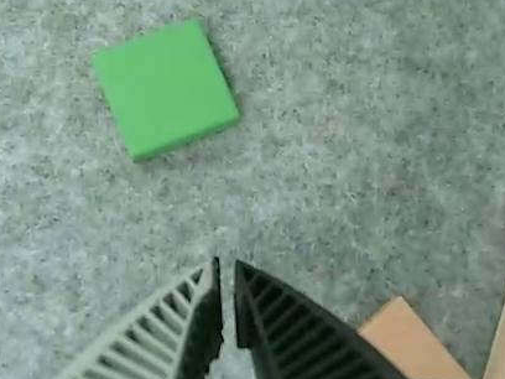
Query: To pick up the green square at (162,89), how wide is it across? Use a full sentence.
Result: The real width of the green square at (162,89) is roughly 3.6 cm.
Query: distance between the green square at (162,89) and the tan triangle at (414,343)? Use a full sentence.
Result: In the real scene, the green square at (162,89) and the tan triangle at (414,343) are separated by 10.7 cm, point to point.
Query: How far away from the viewer does the tan triangle at (414,343) sit? Use a full sentence.
Result: By my estimate, the tan triangle at (414,343) is 16.6 cm from the camera.
